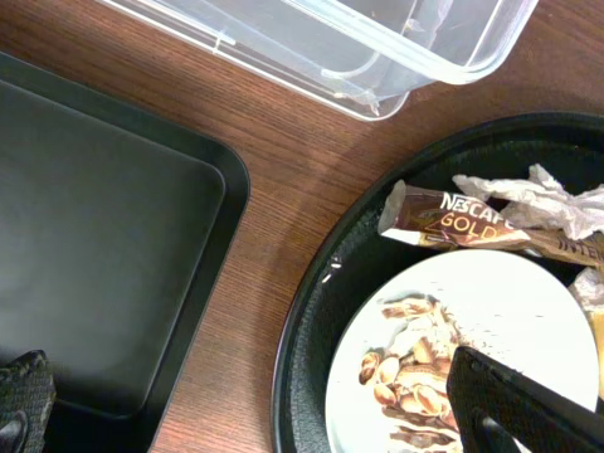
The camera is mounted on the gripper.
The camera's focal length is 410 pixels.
How long is a straight line from the fingertips to the black tray at (47, 206) in millimeters?
Answer: Close to 192 millimeters.
